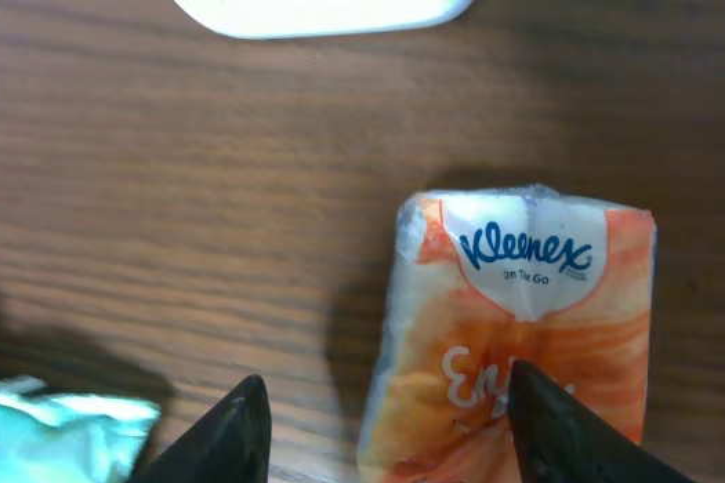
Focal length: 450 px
Prompt: how far is the hand from the packet located at column 522, row 275 at the finger tips
Response: 41 millimeters

